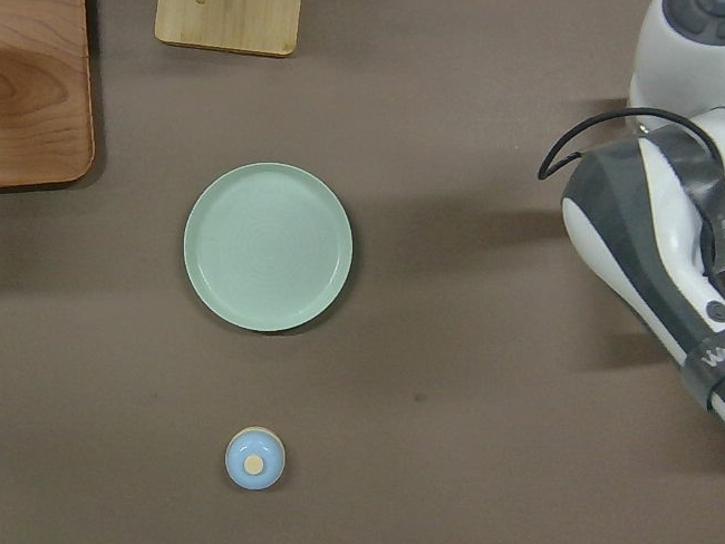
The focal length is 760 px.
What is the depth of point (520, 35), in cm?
87.8
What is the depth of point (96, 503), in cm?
82.1
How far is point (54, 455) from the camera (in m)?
0.833
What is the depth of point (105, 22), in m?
0.877
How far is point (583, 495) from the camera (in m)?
0.830
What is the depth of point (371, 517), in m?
0.823
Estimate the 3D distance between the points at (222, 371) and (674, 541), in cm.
51.9
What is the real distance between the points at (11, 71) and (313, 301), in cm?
42.5
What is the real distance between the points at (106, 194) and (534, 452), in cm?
55.2
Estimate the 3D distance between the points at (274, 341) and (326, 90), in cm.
28.9
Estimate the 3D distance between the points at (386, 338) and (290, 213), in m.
0.174
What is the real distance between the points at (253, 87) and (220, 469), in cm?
42.5
